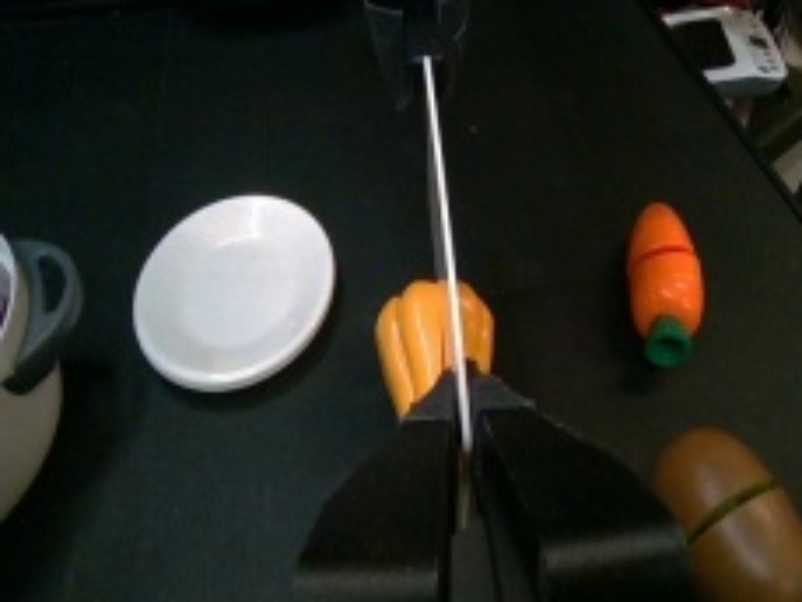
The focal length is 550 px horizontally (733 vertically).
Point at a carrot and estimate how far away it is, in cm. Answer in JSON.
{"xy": [667, 274], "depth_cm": 28.8}
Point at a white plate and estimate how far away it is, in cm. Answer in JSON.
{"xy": [239, 285], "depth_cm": 31.1}
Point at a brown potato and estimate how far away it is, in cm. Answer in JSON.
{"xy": [737, 519], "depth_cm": 21.0}
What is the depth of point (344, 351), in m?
0.297
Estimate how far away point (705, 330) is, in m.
0.313
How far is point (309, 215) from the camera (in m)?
0.334
